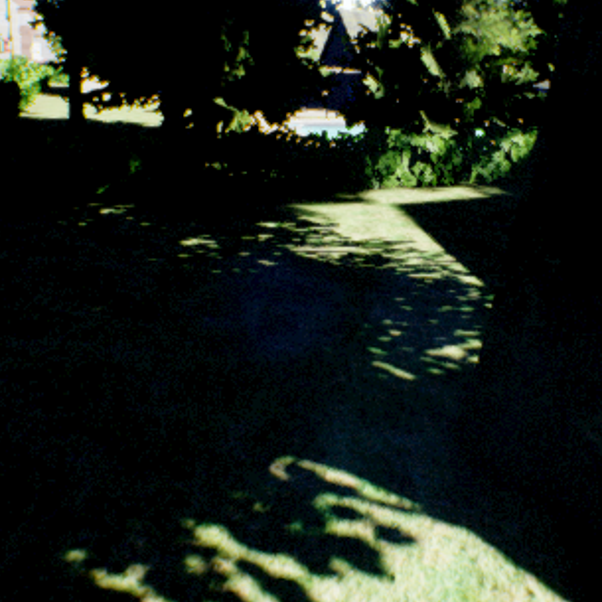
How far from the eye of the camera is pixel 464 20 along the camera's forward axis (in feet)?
67.5

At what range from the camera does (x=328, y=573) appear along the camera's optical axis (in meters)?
5.49

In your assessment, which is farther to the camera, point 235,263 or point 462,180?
point 462,180

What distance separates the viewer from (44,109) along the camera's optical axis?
41244 mm

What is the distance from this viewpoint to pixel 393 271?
12472 mm

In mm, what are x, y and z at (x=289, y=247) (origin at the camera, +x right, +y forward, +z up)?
(-168, 13965, 1226)

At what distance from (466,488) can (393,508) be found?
0.79 metres

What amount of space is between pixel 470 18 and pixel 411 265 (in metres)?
12.3

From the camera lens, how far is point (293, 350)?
30.5ft

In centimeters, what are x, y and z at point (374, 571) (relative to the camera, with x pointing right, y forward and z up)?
(65, 547, -218)

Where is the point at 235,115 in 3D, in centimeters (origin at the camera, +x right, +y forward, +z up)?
(-220, 2254, 670)

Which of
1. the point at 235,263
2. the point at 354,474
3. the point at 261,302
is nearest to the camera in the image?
the point at 354,474

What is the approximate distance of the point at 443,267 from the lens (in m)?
12.7

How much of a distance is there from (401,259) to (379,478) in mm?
7266

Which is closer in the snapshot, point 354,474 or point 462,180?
point 354,474

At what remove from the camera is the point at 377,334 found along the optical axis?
972cm

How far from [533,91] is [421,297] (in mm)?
15198

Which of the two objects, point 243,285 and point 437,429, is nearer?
point 437,429

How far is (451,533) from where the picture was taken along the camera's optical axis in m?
5.80

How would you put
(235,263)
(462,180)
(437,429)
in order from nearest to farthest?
(437,429) < (235,263) < (462,180)

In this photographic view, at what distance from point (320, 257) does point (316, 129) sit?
28652 millimetres

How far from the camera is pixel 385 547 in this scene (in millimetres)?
5699

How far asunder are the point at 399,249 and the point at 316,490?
824 centimetres
